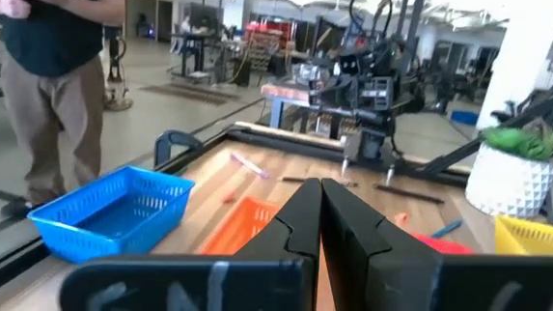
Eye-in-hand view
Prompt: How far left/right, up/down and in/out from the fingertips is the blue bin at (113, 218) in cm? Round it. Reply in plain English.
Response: To land the fingertips on the blue bin at (113, 218), translate the gripper 26 centimetres left, 19 centimetres down and 26 centimetres forward.

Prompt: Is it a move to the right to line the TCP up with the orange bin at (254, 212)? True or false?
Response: False

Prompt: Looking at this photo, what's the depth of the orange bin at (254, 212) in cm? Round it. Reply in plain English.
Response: Seen from the camera, the orange bin at (254, 212) lies at a depth of 41 centimetres.

